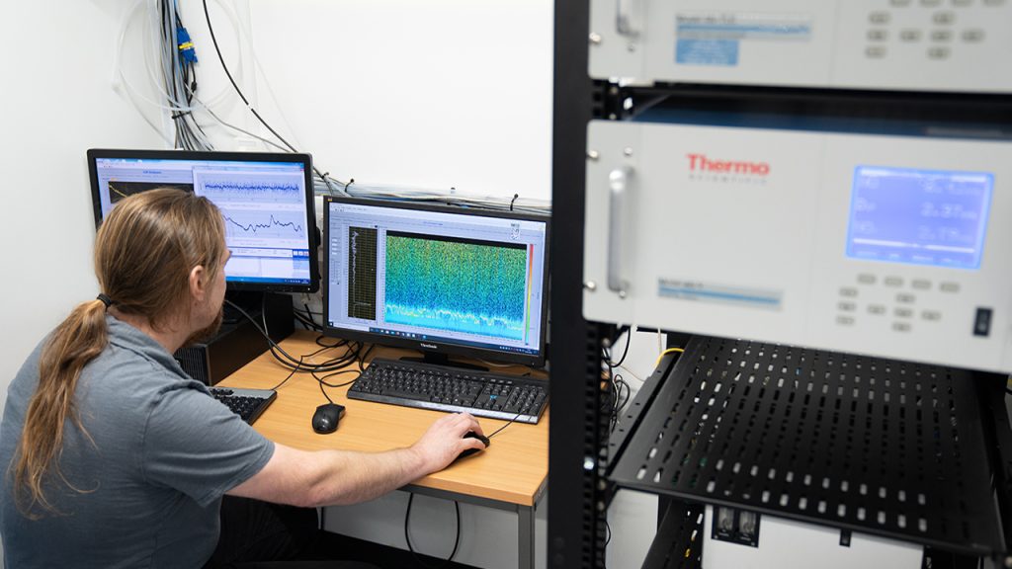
depth of the computer tower at pixel (239, 337)
Roughly is fine. -> approx. 3.1 m
what is distance of the wooden desk at pixel (401, 429) to the camera
Roughly is fine. -> approx. 2.8 m
Determine the length of the black keyboard at pixel (452, 390). Roughly is fine. -> approx. 0.4 m
What's the z-distance of the computer monitor at pixel (240, 200) from the camera? Roughly is fine. -> approx. 3.1 m
Estimate how far from the lens the black keyboard at pixel (452, 390) is. Roughly is fine. -> approx. 2.9 m
